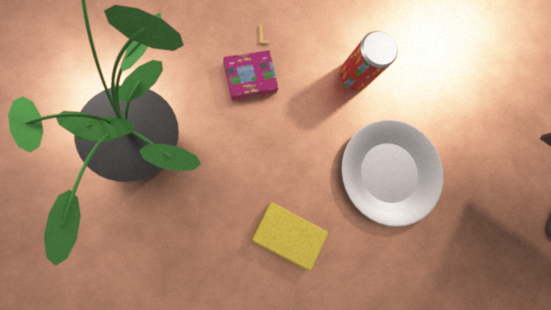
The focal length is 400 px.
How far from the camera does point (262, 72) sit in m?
0.72

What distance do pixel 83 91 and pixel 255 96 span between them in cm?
30.1

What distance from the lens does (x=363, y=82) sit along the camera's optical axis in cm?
73.3

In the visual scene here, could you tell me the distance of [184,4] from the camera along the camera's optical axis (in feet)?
2.48

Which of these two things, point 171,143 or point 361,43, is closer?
point 171,143

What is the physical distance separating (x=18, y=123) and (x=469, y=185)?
0.75 metres

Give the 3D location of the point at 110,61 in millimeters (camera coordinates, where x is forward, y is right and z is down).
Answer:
(713, -295, -168)

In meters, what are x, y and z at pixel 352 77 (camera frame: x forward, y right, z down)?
(0.732, 0.141, -0.143)

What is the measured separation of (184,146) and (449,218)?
516 mm

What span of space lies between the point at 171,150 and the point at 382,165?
0.43 metres

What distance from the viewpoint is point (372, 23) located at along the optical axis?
0.81m

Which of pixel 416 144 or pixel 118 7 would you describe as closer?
pixel 118 7

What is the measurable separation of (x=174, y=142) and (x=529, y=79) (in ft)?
2.47

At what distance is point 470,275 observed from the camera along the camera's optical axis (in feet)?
2.45

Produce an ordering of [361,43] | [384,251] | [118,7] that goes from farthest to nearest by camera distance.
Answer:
[384,251] > [361,43] > [118,7]

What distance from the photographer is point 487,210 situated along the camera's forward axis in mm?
777

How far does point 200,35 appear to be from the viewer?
2.458 feet

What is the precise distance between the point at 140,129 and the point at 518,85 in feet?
2.51

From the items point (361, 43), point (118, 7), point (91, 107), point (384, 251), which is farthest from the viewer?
point (384, 251)

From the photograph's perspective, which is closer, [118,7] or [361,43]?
[118,7]

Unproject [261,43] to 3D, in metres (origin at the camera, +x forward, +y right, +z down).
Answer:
(0.760, -0.028, -0.213)

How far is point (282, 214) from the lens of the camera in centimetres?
68.6

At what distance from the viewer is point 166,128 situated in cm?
57.8
